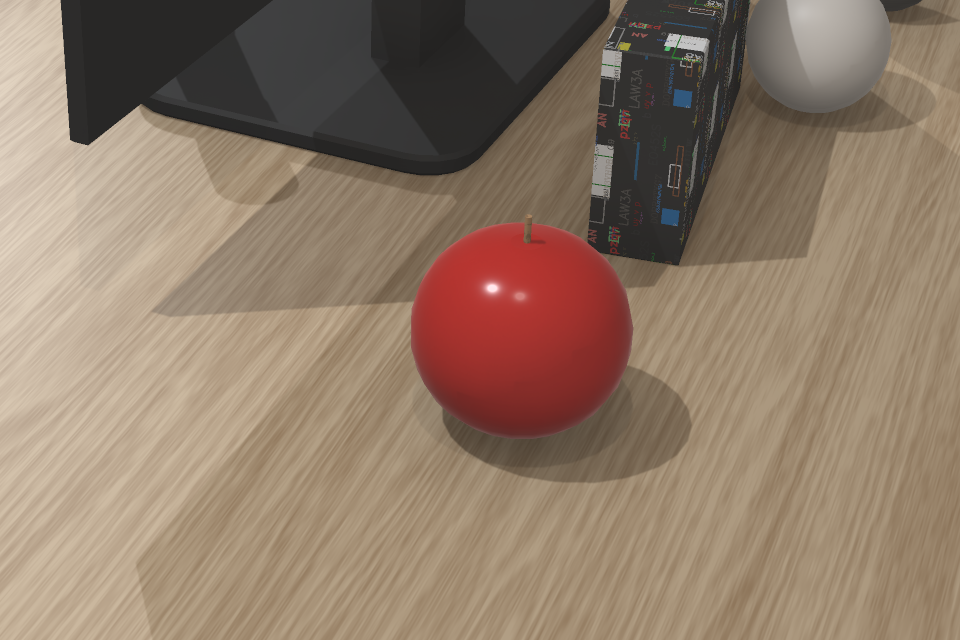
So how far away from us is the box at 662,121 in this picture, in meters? About 0.835 m from the camera.
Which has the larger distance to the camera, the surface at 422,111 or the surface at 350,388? Farther: the surface at 422,111
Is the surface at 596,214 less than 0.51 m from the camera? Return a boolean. false
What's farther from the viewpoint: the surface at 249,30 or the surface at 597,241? I think the surface at 249,30.
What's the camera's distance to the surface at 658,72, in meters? It's roughly 0.824 m from the lens.
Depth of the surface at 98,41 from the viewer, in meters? I'd estimate 0.760 m.
